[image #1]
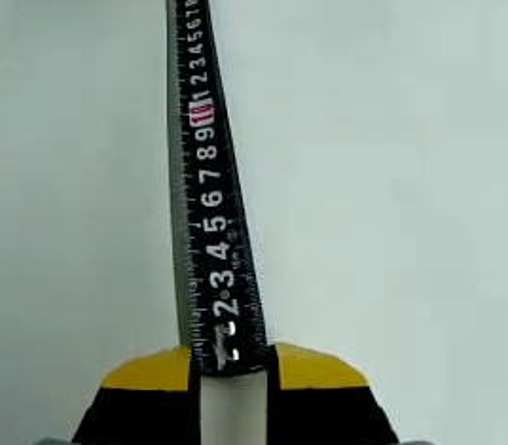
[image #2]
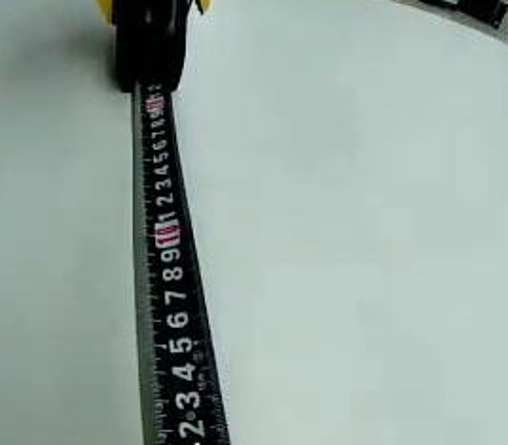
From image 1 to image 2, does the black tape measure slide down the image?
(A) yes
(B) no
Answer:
(A)
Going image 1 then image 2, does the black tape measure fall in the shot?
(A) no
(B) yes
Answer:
(B)
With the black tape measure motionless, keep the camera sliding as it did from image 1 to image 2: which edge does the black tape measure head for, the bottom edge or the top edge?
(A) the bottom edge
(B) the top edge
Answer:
(A)
